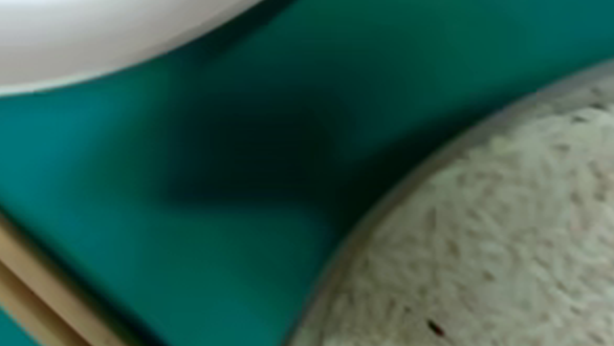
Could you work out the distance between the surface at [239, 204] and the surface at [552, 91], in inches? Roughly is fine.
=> Approximately 2 inches.
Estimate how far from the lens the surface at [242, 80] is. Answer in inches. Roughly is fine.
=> Looks like 5 inches.
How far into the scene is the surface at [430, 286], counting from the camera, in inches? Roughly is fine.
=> It's 5 inches away.
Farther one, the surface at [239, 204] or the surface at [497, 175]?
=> Farther: the surface at [239, 204]
